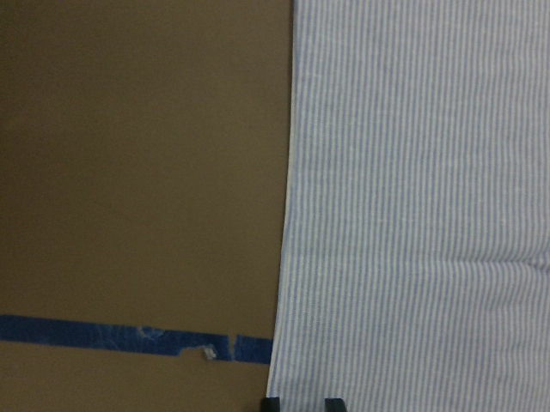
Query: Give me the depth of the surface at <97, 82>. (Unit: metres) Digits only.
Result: 0.153
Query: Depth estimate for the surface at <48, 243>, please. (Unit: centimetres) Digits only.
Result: 15.1
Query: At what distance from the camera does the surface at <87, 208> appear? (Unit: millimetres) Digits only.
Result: 153
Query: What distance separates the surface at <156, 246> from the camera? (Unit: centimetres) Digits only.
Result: 15.5
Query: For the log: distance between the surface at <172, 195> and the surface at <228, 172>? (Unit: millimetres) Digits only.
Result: 23
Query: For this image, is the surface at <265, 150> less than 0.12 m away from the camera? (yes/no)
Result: No.
